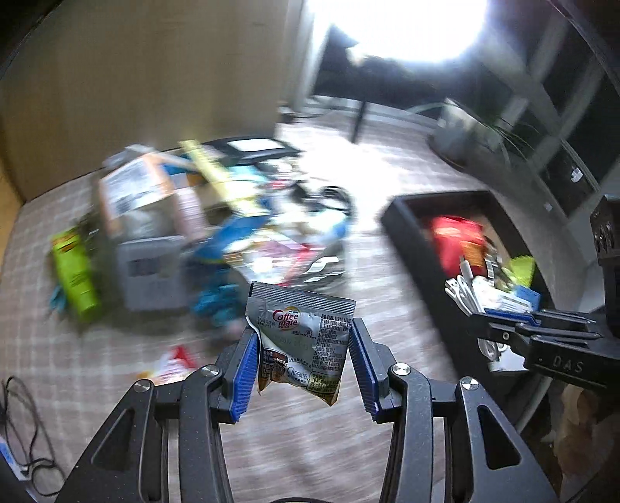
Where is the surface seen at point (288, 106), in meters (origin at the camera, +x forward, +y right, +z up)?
(0.449, -0.039, 0.342)

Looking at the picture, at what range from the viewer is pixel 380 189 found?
365 mm

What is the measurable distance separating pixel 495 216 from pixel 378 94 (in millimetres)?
413

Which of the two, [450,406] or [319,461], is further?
[319,461]

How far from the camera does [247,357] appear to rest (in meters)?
0.09

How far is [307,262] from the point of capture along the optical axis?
0.712 ft

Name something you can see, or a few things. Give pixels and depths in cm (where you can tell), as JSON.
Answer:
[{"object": "green tube", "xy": [74, 275]}, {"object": "grey box", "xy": [151, 271], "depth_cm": 17.9}, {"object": "silver Coffee mate sachet", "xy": [300, 333], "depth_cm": 10.8}, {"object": "small red-and-yellow packet", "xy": [171, 364], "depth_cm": 18.5}]

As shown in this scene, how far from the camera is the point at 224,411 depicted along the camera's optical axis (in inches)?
2.37

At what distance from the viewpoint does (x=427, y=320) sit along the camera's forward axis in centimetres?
26.4

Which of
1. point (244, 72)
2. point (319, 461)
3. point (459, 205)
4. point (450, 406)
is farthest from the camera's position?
point (459, 205)

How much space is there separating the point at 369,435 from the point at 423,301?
174 millimetres

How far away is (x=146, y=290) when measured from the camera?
17.7 cm

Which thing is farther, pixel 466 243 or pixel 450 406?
pixel 466 243

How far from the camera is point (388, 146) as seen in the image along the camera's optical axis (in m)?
0.45

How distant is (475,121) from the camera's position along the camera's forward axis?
366 mm

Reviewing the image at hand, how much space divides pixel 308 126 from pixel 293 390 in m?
0.45

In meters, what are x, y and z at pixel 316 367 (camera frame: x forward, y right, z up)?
(0.105, 0.005, -0.051)

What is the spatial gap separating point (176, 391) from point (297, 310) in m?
0.07
